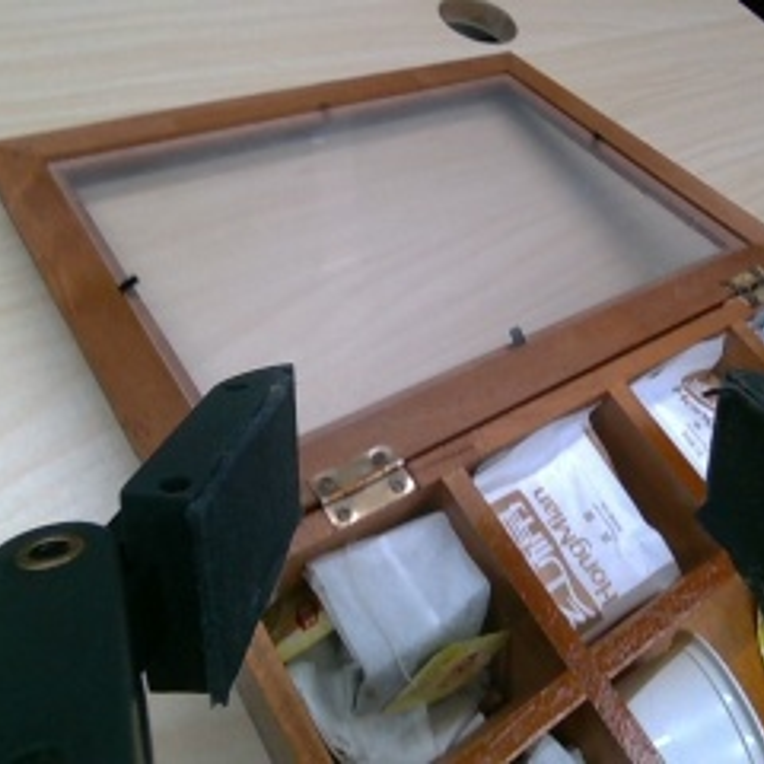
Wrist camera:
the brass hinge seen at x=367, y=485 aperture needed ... 14mm
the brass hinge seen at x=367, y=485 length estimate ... 23mm
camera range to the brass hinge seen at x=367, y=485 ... 175mm
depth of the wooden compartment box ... 277mm
